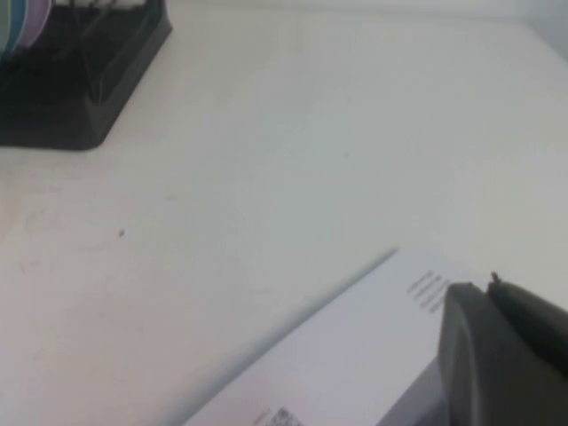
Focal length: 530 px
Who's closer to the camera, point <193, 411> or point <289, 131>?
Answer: point <193, 411>
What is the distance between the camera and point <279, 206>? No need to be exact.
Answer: about 36 centimetres
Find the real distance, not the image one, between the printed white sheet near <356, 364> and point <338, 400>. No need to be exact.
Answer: about 2 centimetres
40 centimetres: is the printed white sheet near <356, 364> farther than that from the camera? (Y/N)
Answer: N
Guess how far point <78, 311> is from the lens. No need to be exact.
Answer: about 29 centimetres
